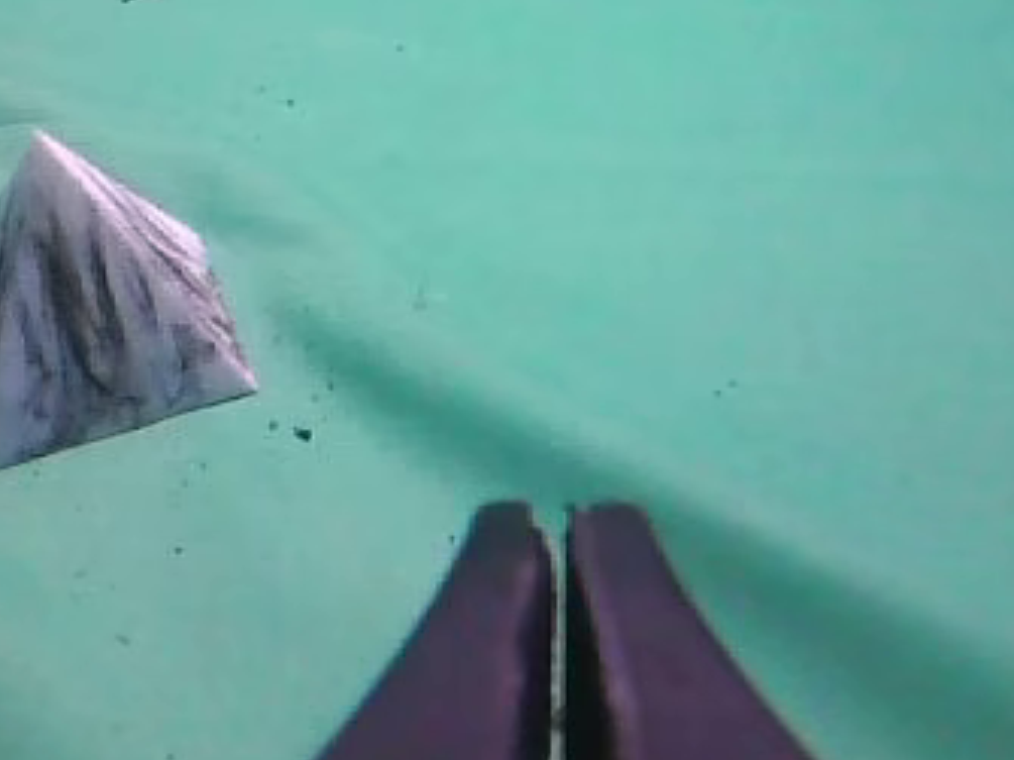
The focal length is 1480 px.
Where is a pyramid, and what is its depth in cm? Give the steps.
Location: (89, 328)
Edges: (33, 145), (116, 430)
Span in the image = sqrt((116 - 33)^2 + (430 - 145)^2) = 297 px
True span ≈ 6.3 cm
Depth = focal length * true span / span in the image = 1480 * 6.3 / 297 = 31.4 cm
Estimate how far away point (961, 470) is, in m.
0.308
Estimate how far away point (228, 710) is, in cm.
26.5
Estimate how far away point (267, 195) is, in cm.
38.6
